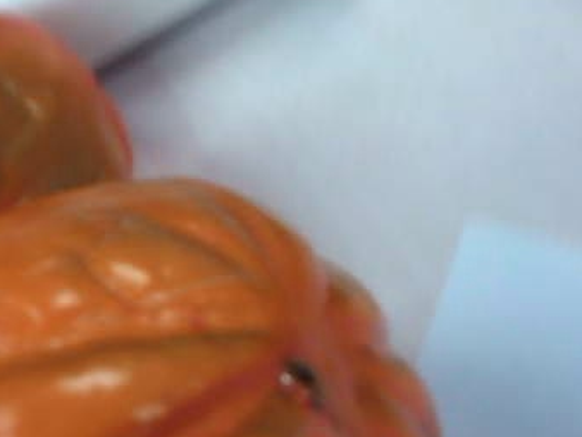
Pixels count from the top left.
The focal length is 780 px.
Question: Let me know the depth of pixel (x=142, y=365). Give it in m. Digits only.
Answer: 0.072

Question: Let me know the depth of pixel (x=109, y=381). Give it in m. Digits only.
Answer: 0.070

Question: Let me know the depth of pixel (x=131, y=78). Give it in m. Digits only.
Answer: 0.189

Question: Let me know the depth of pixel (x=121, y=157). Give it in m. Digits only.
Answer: 0.138

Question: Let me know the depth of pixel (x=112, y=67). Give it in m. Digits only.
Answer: 0.191

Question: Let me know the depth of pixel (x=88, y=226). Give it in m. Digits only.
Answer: 0.084

